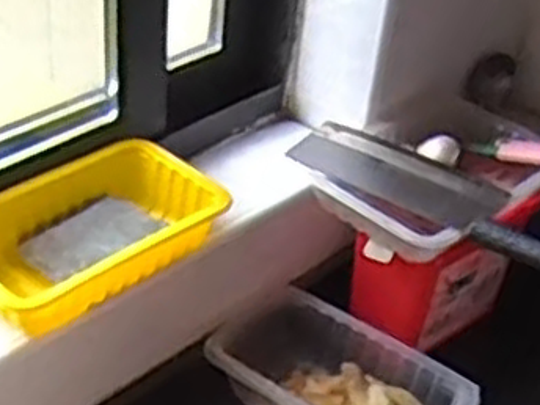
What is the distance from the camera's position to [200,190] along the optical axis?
809 millimetres

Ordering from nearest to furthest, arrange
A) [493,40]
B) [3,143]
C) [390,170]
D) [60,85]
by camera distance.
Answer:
[3,143] → [390,170] → [493,40] → [60,85]

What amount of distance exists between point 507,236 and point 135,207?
29.9cm

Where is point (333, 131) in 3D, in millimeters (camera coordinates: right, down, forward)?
(57, -64, 910)

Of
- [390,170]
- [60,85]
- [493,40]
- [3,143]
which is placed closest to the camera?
[3,143]

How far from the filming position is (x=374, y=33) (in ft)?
2.934

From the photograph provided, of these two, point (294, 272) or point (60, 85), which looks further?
point (60, 85)

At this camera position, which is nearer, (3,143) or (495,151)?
(3,143)

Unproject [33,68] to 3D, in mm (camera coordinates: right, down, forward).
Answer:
(-452, -257, 1914)

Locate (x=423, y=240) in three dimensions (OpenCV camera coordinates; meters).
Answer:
(0.120, 0.030, 0.799)

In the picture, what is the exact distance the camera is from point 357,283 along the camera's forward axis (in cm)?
94.3

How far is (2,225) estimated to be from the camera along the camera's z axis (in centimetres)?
78.0

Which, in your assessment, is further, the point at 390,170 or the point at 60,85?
the point at 60,85

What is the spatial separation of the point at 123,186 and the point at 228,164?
0.394 ft

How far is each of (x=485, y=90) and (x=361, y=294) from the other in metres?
0.269

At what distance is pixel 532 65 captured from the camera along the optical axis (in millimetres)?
1058

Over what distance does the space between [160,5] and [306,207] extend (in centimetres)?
21.7

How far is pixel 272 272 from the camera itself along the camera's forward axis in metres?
0.900

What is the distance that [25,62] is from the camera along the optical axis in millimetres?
1910

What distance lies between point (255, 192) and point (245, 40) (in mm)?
225

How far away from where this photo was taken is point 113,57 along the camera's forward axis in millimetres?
823

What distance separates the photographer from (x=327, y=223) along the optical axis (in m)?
0.891

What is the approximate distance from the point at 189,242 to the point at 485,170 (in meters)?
0.299
